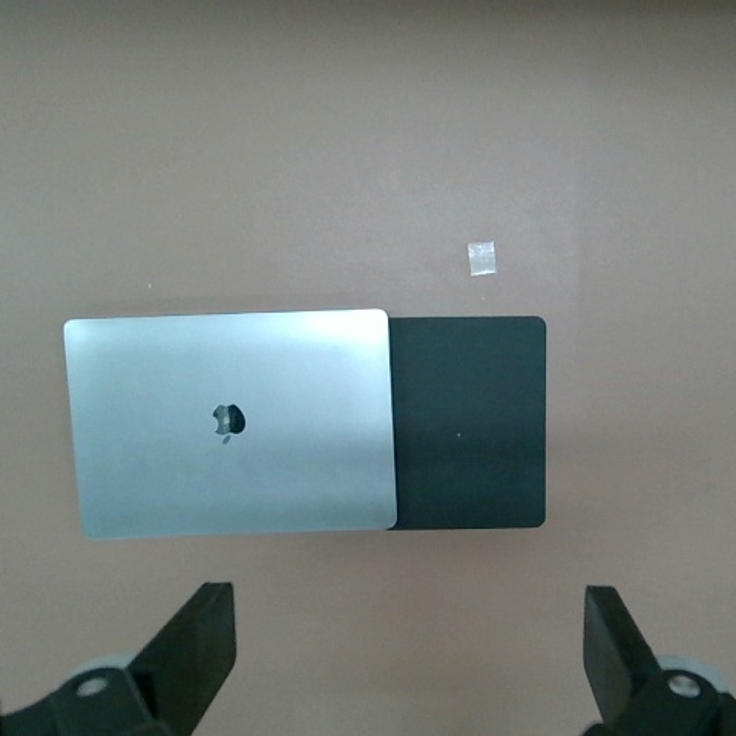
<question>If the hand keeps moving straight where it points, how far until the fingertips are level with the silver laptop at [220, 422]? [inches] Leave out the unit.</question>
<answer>15.5</answer>
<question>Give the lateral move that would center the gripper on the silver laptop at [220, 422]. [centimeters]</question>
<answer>20.5 left</answer>
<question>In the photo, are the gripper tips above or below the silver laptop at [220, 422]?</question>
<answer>below</answer>
